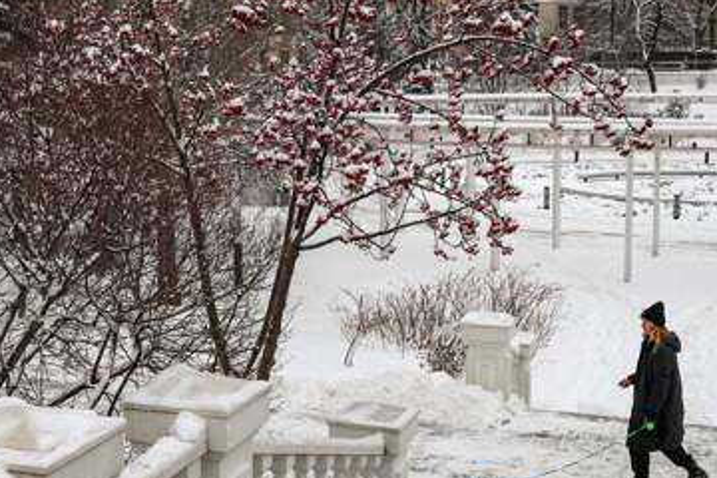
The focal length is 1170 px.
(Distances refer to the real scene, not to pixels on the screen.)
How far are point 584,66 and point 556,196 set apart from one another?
18141mm

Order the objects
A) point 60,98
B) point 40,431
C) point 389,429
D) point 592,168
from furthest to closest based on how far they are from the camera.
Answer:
point 592,168 → point 60,98 → point 389,429 → point 40,431

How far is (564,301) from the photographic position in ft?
74.2

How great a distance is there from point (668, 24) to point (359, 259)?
2062 inches

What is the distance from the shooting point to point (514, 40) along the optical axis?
9049mm

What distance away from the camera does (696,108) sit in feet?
163

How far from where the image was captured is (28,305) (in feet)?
32.9

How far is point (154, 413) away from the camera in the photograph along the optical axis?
532cm

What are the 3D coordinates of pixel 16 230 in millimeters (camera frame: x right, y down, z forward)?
(-2776, -73, 9582)

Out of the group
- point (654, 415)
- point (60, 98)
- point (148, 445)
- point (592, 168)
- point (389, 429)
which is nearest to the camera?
point (148, 445)

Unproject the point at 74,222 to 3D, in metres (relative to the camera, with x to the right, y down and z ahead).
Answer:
(-2.52, -0.15, 10.48)

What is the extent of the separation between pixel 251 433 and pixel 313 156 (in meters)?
4.59

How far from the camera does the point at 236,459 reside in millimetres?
5541

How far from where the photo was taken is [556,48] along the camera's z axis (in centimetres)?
907

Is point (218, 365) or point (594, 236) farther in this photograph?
point (594, 236)

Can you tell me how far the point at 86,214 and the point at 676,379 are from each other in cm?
520

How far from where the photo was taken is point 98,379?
9.73 metres

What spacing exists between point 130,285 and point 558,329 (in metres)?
11.8

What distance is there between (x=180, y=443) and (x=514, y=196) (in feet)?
18.9

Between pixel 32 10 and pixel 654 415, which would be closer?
pixel 654 415

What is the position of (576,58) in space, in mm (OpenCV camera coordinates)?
(1833, -1515, 9802)

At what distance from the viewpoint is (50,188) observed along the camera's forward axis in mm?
9913

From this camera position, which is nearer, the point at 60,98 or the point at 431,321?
the point at 60,98
